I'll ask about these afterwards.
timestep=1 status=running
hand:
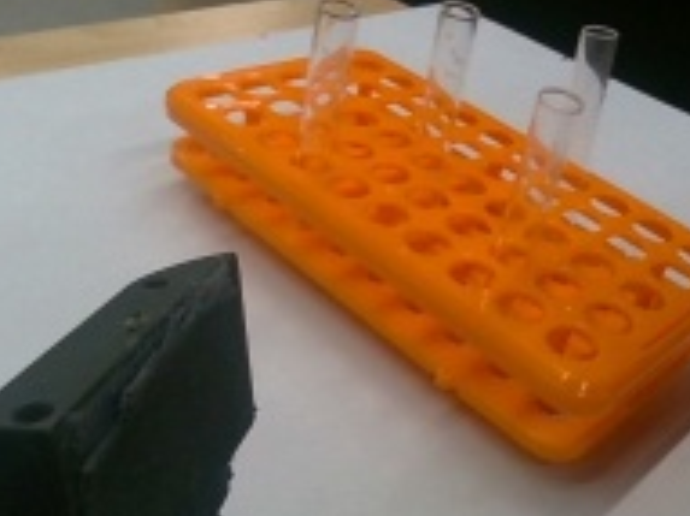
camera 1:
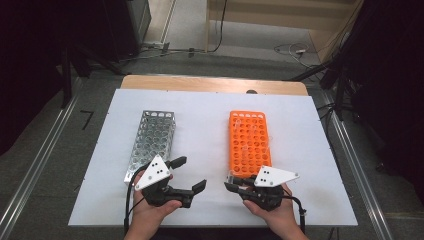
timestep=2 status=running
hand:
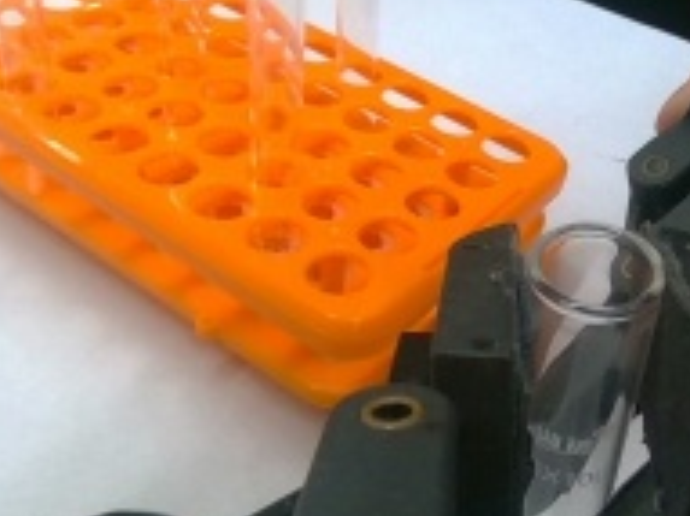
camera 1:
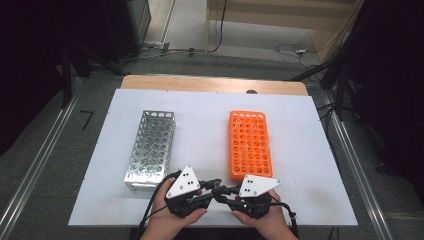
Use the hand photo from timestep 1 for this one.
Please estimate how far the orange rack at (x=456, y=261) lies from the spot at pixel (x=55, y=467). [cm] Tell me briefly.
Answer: Somewhere around 21.7 cm.
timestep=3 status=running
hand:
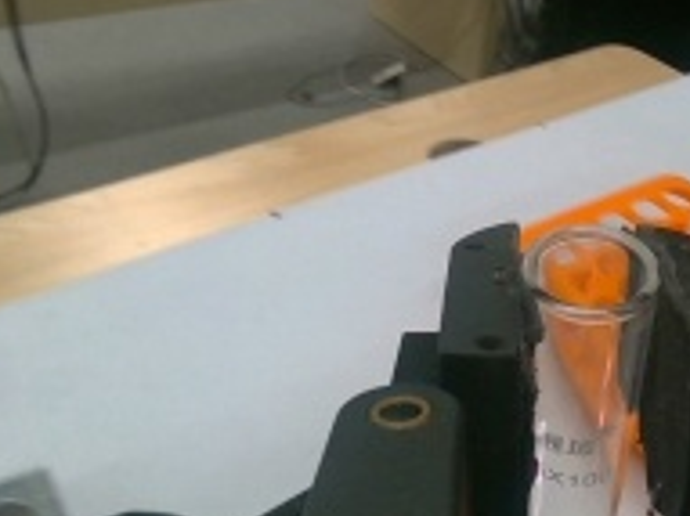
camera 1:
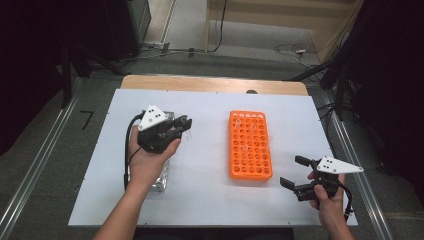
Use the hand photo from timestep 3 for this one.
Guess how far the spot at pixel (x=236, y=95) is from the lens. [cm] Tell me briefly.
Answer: 196.4 cm, roughly.
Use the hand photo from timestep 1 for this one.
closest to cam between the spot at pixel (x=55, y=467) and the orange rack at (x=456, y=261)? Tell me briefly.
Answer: The spot at pixel (x=55, y=467) is closer to the camera.
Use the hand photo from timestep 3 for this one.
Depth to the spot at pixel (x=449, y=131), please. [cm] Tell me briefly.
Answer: 55.7 cm or so.
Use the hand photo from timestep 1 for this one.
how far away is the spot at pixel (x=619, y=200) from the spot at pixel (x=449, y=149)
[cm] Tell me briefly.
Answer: Just about 8.0 cm.
